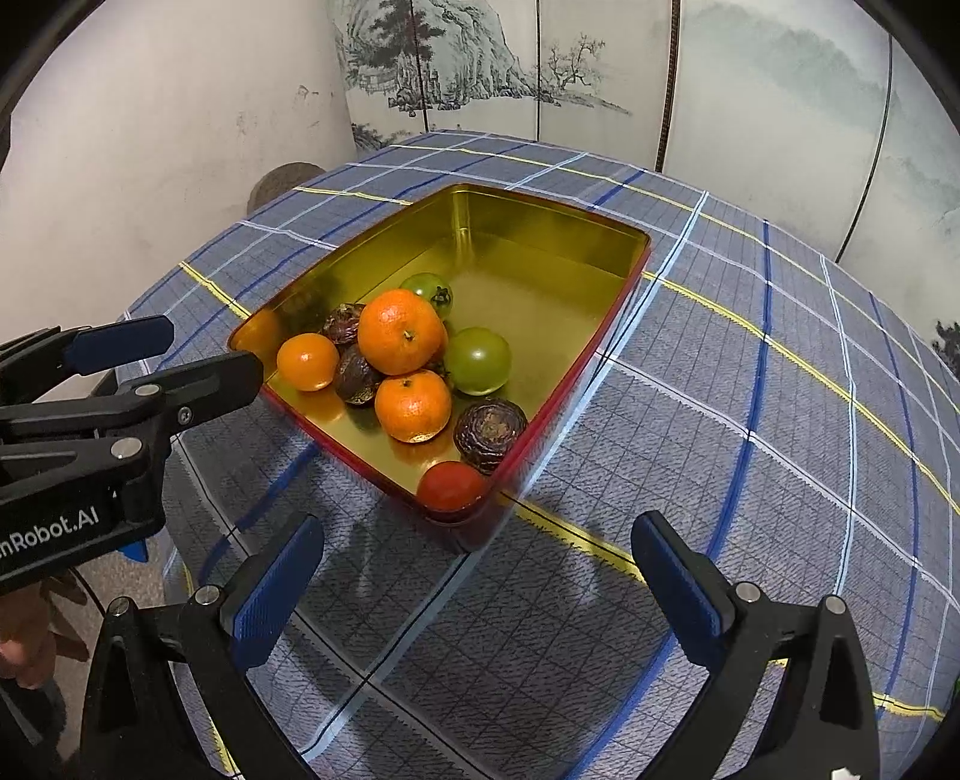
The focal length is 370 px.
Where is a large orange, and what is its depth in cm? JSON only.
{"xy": [401, 331], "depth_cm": 15.8}
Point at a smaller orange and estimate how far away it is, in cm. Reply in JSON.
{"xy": [308, 359], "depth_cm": 19.3}
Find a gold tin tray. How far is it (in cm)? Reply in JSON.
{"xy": [541, 272], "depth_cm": 27.3}
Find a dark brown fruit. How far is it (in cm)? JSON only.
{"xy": [491, 426], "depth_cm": 16.8}
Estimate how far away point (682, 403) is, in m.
0.20
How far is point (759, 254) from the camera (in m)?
0.31
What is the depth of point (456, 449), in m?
0.19
